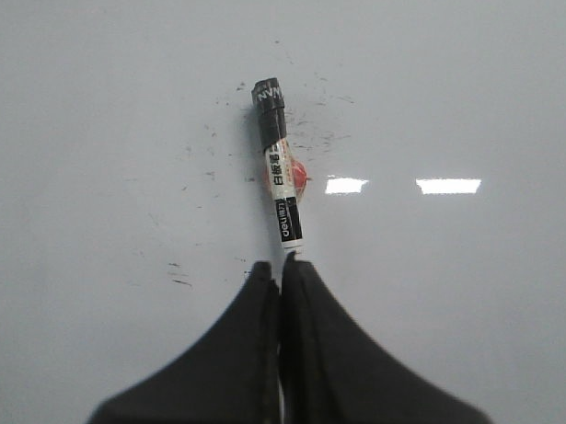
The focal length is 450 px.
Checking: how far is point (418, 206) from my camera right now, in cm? 31.6
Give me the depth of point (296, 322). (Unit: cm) 10.0
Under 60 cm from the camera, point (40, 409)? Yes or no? Yes
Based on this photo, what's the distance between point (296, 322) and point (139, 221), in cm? 24.4
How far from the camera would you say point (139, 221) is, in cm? 32.0
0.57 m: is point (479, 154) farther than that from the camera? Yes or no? No
